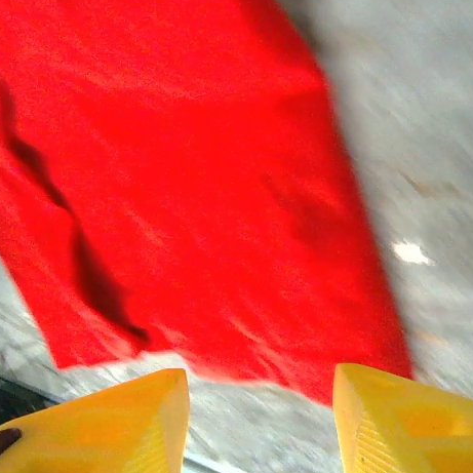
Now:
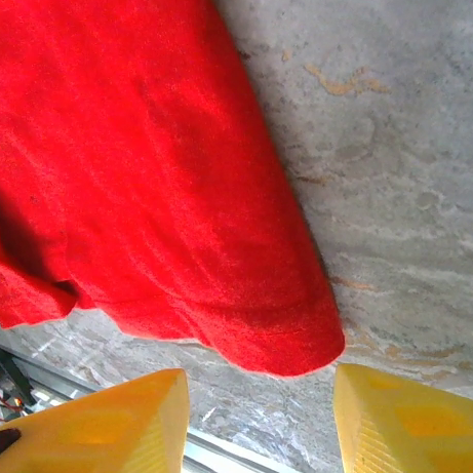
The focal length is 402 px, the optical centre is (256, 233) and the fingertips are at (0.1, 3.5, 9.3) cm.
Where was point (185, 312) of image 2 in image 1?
[267, 357]
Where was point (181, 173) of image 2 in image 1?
[294, 244]
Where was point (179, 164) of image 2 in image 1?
[293, 238]
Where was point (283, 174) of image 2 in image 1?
[377, 248]
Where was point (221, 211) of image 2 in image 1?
[326, 275]
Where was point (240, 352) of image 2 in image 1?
[317, 392]
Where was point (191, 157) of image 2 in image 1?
[306, 233]
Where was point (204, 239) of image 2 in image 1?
[305, 296]
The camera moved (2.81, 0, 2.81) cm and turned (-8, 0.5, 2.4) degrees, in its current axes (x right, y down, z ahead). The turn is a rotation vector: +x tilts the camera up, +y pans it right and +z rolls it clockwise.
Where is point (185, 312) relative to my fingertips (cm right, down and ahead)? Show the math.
Same point in image 1: (267, 357)
Lens distortion: small
Without the rotation = (267, 357) rotated by (8, -0.5, -2.4) degrees = (267, 297)
Disparity in x = 267 - 185 = 82 px
Pixels from centre = 267 - 256 = 11 px
Depth = (focal length * move right - pixels from centre * move ahead) / disparity = (402 * 2.81 - 11 * 2.81) / 82 = (1129.62 - 30.91) / 82 = 1098.71 / 82 = 13.4 cm
Right of the camera = (x - centre x) * depth / focal length = (185 - 256) * 13.4 / 402 = -2.4 cm
Down from the camera = (y - centre y) * depth / focal length = (312 - 233) * 13.4 / 402 = 2.6 cm
From the fingertips = (right, down, depth) - fingertips = (-2.4, 2.6, 13.4) - (0.1, 3.5, 9.3) = (-2.5, -0.9, 4.1) cm
Between the fingers? no
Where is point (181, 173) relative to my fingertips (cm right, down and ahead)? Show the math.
Same point in image 1: (294, 244)
Lens distortion: small
Without the rotation = (294, 244) rotated by (8, -0.5, -2.4) degrees = (290, 186)
Disparity in x = 290 - 181 = 109 px
Pixels from centre = 290 - 256 = 34 px
Depth = (focal length * move right - pixels from centre * move ahead) / disparity = (402 * 2.81 - 34 * 2.81) / 109 = (1129.62 - 95.54) / 109 = 1034.08 / 109 = 9.5 cm
Right of the camera = (x - centre x) * depth / focal length = (181 - 256) * 9.5 / 402 = -1.8 cm
Down from the camera = (y - centre y) * depth / focal length = (173 - 233) * 9.5 / 402 = -1.4 cm
From the fingertips = (right, down, depth) - fingertips = (-1.8, -1.4, 9.5) - (0.1, 3.5, 9.3) = (-1.9, -4.9, 0.2) cm
Between the fingers? no
